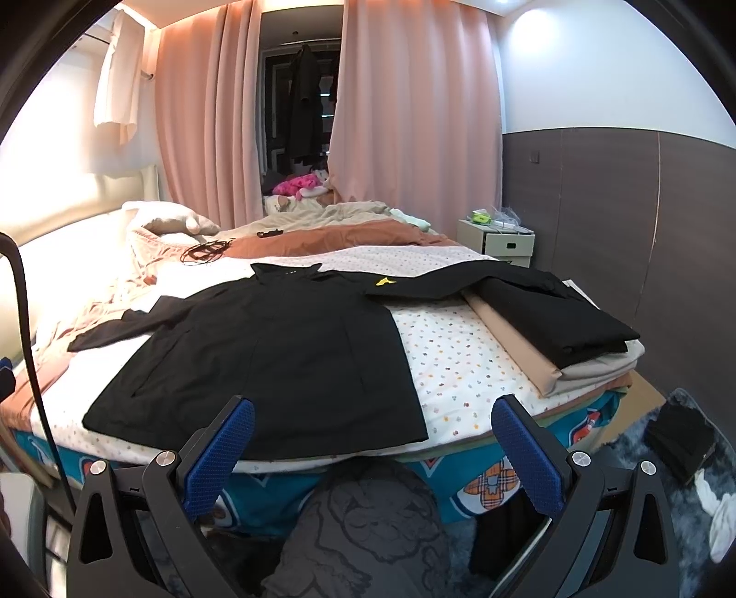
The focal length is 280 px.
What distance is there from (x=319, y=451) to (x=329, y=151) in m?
1.739

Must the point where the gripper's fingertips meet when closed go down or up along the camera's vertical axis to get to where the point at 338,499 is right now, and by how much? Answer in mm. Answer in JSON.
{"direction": "down", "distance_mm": 169}

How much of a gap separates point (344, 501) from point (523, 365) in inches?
13.58

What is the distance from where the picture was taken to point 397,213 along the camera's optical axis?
150.4 centimetres

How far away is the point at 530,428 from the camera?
8.3 centimetres

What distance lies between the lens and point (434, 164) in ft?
5.483

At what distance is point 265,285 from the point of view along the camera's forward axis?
2.557ft

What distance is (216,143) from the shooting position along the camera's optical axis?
1380 millimetres

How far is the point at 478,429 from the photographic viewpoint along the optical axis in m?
0.345

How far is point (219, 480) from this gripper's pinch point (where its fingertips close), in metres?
0.079

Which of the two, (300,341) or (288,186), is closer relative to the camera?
(300,341)

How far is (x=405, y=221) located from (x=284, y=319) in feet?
3.136

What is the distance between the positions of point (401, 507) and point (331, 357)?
0.258 meters

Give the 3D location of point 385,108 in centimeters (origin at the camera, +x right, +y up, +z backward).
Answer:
(8.2, 136.1, -149.0)

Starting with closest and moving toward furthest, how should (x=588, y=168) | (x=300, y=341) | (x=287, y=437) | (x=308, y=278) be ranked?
(x=287, y=437), (x=300, y=341), (x=308, y=278), (x=588, y=168)

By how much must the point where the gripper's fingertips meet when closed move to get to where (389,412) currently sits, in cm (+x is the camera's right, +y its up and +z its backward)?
(1.9, -8.3, -20.9)

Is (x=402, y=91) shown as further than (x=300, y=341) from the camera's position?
Yes

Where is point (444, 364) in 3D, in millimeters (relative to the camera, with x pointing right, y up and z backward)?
(115, -78, -444)

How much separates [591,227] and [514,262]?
1.958ft

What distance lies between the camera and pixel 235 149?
144.3cm

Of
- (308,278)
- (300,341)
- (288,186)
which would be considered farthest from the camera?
(288,186)

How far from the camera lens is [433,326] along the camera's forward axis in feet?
1.800

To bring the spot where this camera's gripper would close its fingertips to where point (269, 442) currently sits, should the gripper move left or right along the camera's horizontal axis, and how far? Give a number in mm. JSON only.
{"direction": "left", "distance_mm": 128}

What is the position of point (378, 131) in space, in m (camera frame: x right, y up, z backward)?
(0.034, 1.207, -1.567)

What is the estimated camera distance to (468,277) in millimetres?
560

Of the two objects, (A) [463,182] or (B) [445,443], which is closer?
(B) [445,443]

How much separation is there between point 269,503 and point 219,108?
6.759 ft
